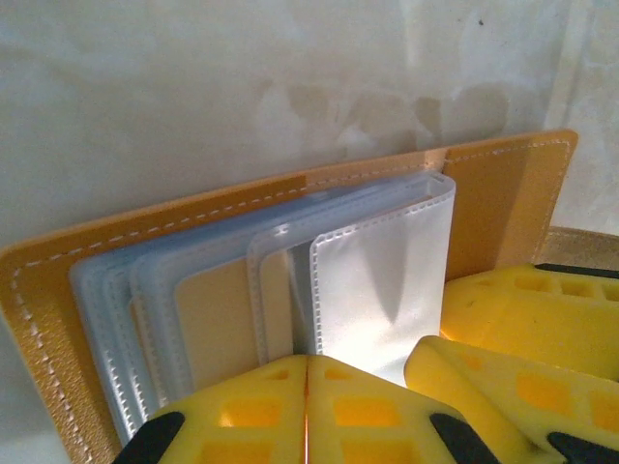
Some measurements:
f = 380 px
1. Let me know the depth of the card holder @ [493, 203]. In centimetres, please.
Approx. 12.3cm.
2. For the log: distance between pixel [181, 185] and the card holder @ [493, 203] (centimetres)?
Approx. 9.9cm.
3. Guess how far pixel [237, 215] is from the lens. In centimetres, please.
Approx. 7.7cm.
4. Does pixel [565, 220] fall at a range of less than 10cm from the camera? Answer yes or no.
No.
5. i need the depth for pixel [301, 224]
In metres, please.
Approx. 0.078m.
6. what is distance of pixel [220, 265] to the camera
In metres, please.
Approx. 0.071m.
